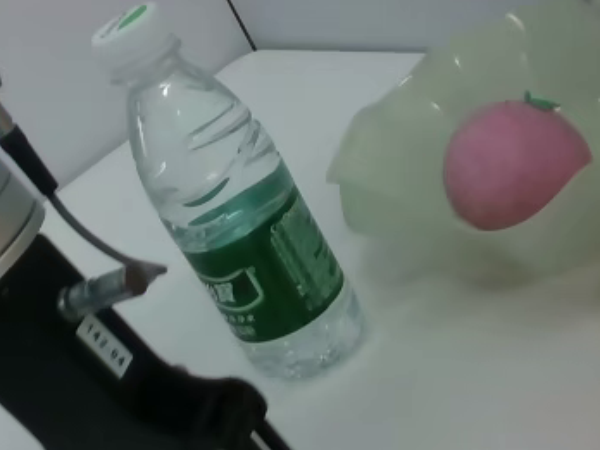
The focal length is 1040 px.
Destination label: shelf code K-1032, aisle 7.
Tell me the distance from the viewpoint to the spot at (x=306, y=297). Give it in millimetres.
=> 461 mm
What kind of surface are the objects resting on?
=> They are on a plain white surface, like a tabletop.
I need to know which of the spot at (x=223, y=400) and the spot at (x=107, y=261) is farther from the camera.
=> the spot at (x=107, y=261)
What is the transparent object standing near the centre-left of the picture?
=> It is a plastic water bottle.
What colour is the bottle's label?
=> The bottle's label is mostly green.
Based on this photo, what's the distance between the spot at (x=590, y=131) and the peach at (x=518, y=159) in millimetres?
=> 102 mm
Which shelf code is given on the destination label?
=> K-1032
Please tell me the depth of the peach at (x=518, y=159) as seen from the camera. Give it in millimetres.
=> 463 mm
